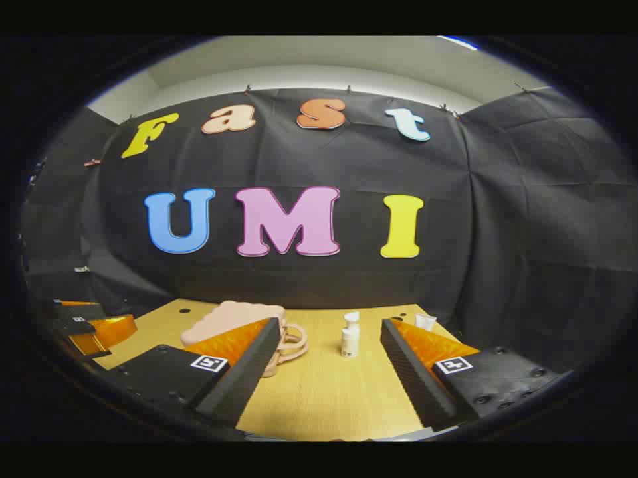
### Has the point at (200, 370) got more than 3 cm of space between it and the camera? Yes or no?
Yes.

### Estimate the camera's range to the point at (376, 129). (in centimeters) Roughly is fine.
73 cm.

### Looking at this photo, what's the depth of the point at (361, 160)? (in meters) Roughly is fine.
0.74 m.

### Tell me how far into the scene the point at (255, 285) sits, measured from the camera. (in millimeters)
772 mm.

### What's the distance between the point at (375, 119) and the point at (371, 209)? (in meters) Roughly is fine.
0.45 m.

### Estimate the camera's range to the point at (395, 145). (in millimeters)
741 mm.

